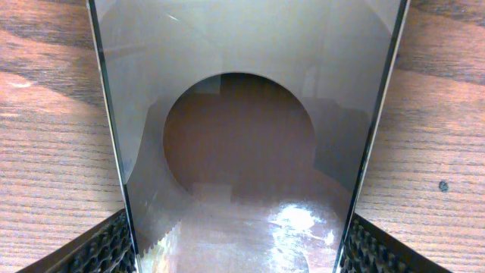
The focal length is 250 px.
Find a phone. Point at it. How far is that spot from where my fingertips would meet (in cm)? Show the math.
Where the fingertips would meet: at (242, 224), depth ~ 9.5 cm
Phone: at (245, 80), depth ~ 7.3 cm
Ahead = object depth - fingertip depth = 7.3 - 9.5 = -2.2 cm
Right of the fingertips ~ 0.1 cm
Down from the fingertips ~ -5.0 cm
Distance = sqrt(ahead**2 + right**2 + down**2) = sqrt((-2.2)**2 + 0.1**2 + (-5.0)**2) = 5.5 cm
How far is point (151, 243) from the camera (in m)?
0.093
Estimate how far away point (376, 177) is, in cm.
8.8
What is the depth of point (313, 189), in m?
0.086
